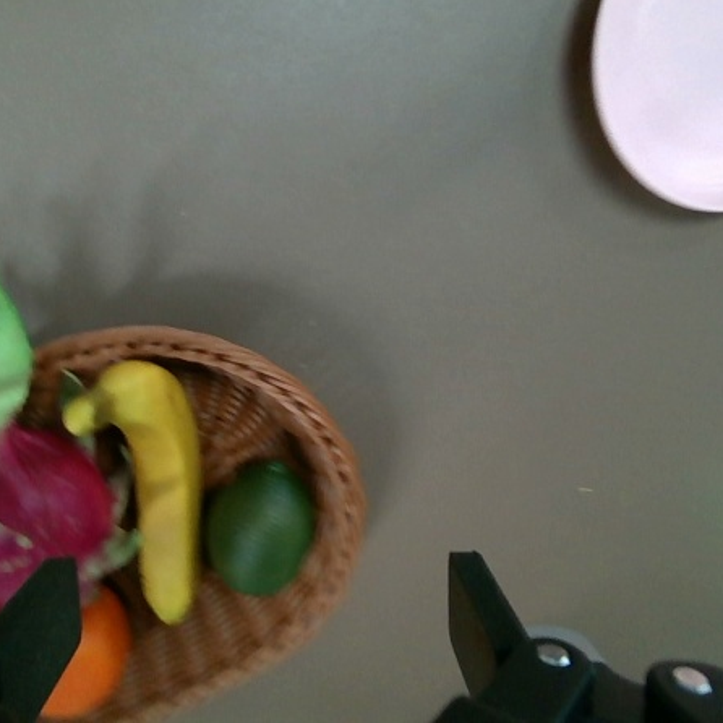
Sideways distance, fingertips to the basket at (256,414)? Answer in a sentence.
=> The left-right offset of the basket with respect to the end effector is 0.7 in left.
Sideways distance, fingertips to the pink plate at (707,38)? Answer in a sentence.
=> The left-right offset of the pink plate with respect to the end effector is 10.0 in right.
Sideways distance, fingertips to the banana at (136,397)? Answer in a sentence.
=> The left-right offset of the banana at (136,397) with respect to the end effector is 2.8 in left.
What's the range from the camera to the basket? Answer in a sentence.
=> The depth of the basket is 15.7 in.
